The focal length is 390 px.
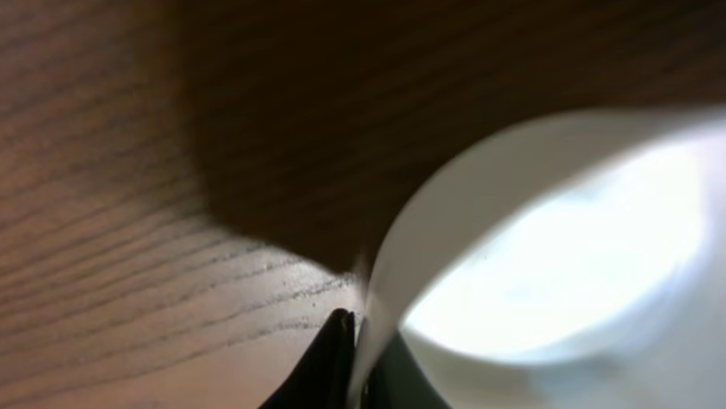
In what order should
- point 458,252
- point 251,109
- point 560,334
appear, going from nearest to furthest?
point 251,109 → point 458,252 → point 560,334

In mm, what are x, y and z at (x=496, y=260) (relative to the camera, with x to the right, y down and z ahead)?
(38, 16, 112)

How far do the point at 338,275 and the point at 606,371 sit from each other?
0.104 meters

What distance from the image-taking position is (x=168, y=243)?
100 mm

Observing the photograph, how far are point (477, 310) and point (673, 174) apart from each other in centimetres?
6.6

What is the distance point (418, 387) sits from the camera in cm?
6.4

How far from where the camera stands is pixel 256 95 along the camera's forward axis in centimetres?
8.7

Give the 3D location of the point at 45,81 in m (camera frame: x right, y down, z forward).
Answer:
(-0.069, -0.027, 0.081)

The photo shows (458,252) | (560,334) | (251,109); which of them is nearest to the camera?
(251,109)

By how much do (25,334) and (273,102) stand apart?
99 millimetres

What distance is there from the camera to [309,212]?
100mm

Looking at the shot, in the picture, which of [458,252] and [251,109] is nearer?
[251,109]

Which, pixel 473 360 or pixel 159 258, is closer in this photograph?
pixel 159 258

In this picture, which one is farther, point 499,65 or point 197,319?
point 197,319

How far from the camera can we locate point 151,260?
0.334 feet

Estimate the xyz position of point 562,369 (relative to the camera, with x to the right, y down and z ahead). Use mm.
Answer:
(70, 58, 137)

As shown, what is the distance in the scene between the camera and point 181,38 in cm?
8.0

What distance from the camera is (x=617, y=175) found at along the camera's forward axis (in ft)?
0.337

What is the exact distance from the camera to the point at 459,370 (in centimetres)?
13.1

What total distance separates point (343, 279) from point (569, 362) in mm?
89

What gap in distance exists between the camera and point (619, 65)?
9.2cm

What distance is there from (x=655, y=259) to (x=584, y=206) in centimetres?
3.7

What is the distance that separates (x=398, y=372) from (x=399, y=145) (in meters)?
0.052
